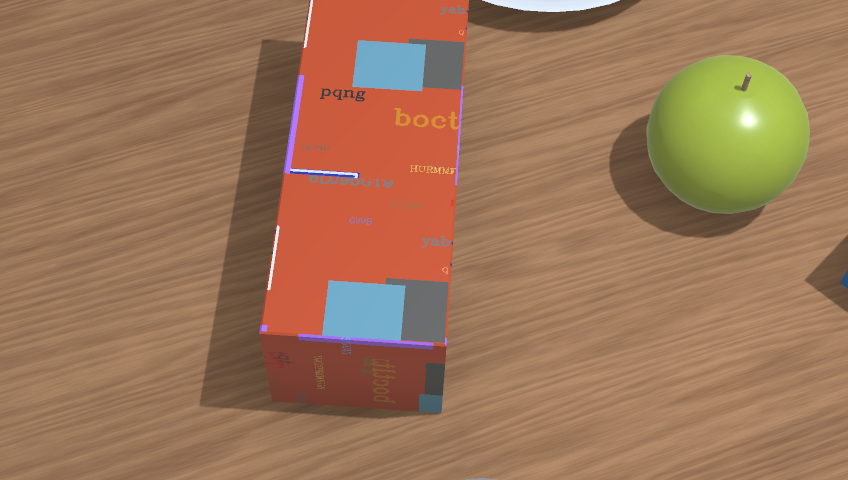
<question>Tell me how far into the scene the box seen at (368, 208) sits, measured from the camera. A rough figure will do. Write numbers in words.</question>
<answer>Five hundred forty-one millimetres.</answer>
<question>From the viewpoint of this shot, is the point at (338, 363) under 1000 millimetres away?</question>
<answer>Yes.</answer>
<question>Depth estimate for the point at (463, 192), please. A rough figure will do. Write numbers in words.</question>
<answer>Six hundred twenty-five millimetres.</answer>
<question>what is distance of the point at (775, 80) to the camera
A rough figure will do. Write numbers in words.</question>
<answer>Five hundred eighty-two millimetres.</answer>
<question>Is the camera more than 1200 millimetres away from the point at (107, 248)?</question>
<answer>No.</answer>
<question>What's the camera depth reading for the point at (357, 96)? A rough figure will do. Write numbers in words.</question>
<answer>Five hundred seventy-two millimetres.</answer>
<question>In this image, is the point at (736, 121) over 300 millimetres away from the camera?</question>
<answer>Yes.</answer>
